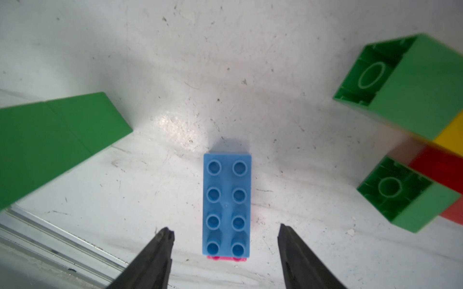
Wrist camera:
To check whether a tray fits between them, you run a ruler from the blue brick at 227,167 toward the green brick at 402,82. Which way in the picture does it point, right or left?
Right.
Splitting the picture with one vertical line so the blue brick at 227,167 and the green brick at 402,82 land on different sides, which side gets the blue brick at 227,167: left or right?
Left.
